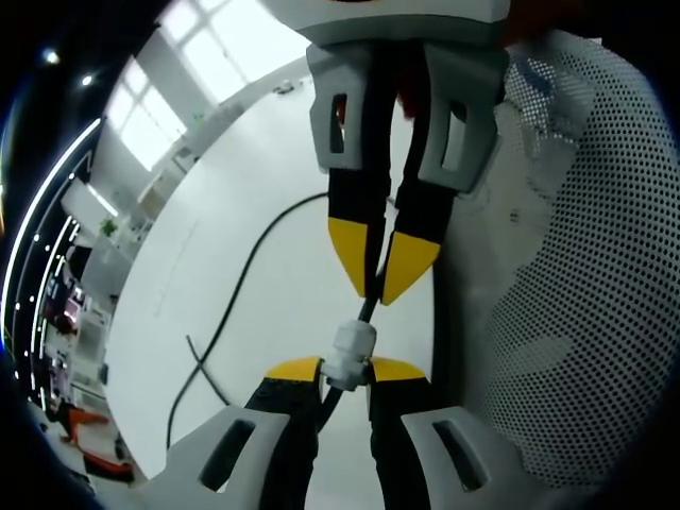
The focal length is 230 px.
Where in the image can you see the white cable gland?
[349,353]

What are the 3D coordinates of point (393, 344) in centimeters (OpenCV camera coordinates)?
(4.8, 8.3, 20.0)

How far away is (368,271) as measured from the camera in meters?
0.115

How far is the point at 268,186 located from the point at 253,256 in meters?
0.188

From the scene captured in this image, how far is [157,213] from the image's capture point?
2116 millimetres

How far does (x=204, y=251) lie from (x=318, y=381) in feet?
1.506

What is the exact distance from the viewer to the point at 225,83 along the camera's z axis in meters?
1.886

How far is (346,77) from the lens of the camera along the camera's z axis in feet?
0.240

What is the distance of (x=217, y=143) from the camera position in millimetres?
1084

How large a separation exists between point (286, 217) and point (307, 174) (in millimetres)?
109

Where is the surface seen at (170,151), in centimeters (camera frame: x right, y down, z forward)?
(-247.9, -153.2, 224.1)

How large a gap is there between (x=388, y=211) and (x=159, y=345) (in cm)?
52.3

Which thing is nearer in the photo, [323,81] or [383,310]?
[323,81]

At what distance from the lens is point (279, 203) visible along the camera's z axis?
1.301 feet

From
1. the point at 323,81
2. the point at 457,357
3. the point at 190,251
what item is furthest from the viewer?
the point at 190,251

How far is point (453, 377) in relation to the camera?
165 mm

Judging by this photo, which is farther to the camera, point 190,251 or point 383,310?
point 190,251

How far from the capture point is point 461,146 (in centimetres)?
6.6
